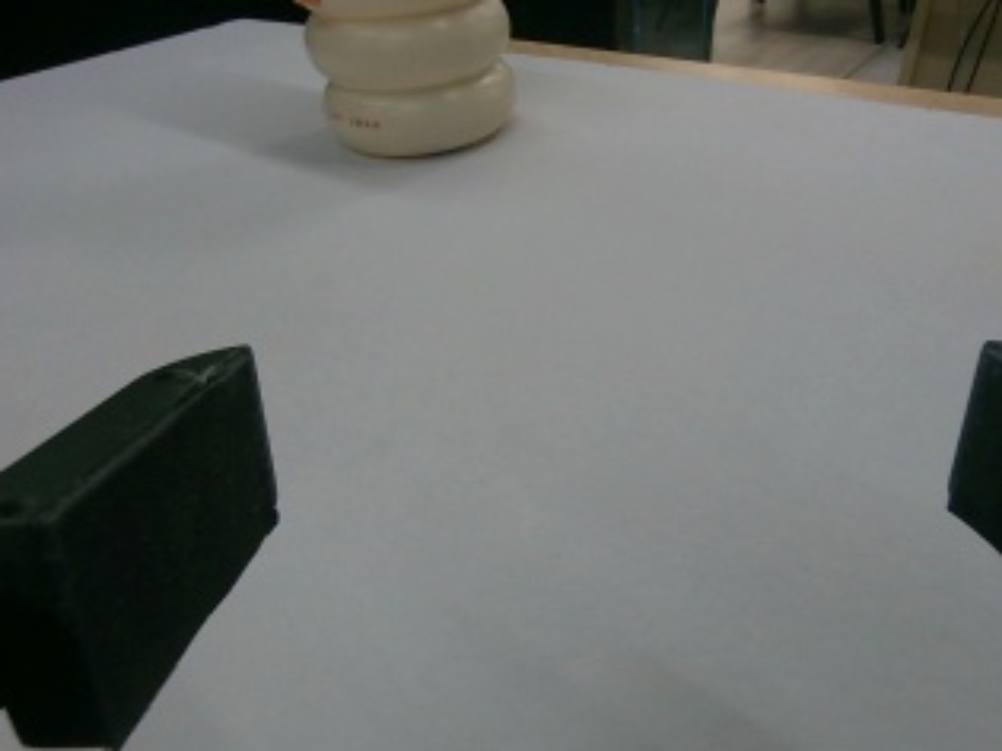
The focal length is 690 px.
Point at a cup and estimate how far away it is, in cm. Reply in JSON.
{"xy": [415, 77], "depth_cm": 32.5}
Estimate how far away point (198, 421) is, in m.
0.074
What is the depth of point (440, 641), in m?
0.146
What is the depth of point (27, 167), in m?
0.379
